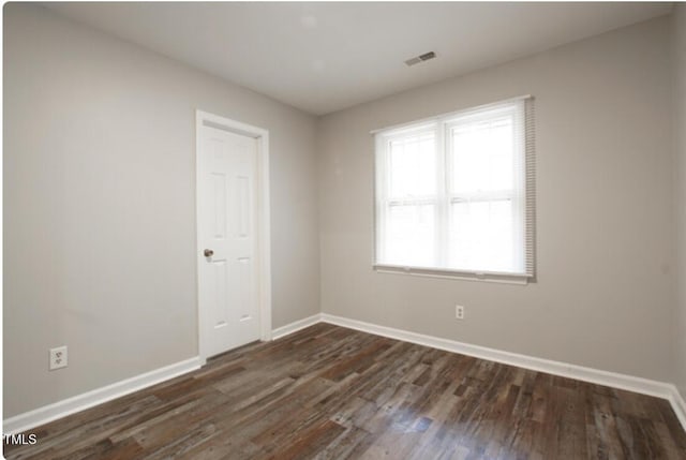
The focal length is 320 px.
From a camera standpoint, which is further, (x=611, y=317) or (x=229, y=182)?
(x=229, y=182)

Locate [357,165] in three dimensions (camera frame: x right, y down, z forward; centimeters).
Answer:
(17, -75, 370)

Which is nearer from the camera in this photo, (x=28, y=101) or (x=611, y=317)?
(x=28, y=101)

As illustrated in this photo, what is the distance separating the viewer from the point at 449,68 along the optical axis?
2.81 metres

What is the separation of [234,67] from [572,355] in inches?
144

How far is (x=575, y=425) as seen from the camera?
6.15ft

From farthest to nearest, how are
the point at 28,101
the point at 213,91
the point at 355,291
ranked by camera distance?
the point at 355,291, the point at 213,91, the point at 28,101

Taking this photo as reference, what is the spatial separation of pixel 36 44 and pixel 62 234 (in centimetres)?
119

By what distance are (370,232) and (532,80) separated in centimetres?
203

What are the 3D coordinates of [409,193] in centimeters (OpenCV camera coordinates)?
(71, -39, 335)

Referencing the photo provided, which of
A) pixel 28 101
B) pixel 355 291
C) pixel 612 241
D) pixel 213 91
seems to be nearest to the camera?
pixel 28 101

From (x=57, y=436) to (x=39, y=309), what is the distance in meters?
0.75

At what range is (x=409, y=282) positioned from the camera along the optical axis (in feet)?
10.9

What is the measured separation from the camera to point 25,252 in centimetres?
191

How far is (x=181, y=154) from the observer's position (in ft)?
8.74

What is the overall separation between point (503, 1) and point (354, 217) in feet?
7.67

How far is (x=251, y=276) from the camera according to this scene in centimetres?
334

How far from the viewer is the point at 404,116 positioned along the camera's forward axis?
3.31 metres

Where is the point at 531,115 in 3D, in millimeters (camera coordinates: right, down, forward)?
(1553, -947, 2607)

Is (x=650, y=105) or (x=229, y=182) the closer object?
(x=650, y=105)

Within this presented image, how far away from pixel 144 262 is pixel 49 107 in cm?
116

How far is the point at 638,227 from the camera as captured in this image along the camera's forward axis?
2.22m

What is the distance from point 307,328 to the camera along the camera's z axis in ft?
12.2
